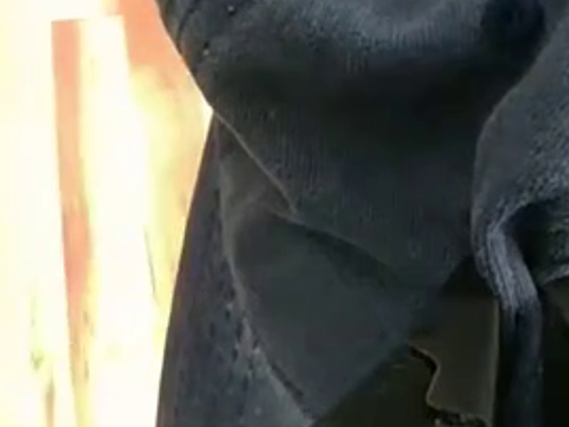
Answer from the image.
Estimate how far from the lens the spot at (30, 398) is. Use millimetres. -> The depth is 408 mm.
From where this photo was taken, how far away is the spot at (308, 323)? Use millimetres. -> Somewhere near 115 mm.
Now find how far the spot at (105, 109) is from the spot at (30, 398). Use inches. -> Approximately 6.9 in.
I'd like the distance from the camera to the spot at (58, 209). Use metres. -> That's 0.446 m.
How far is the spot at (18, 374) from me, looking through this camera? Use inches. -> Looks like 16.2 in.
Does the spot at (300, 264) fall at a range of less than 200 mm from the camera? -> yes
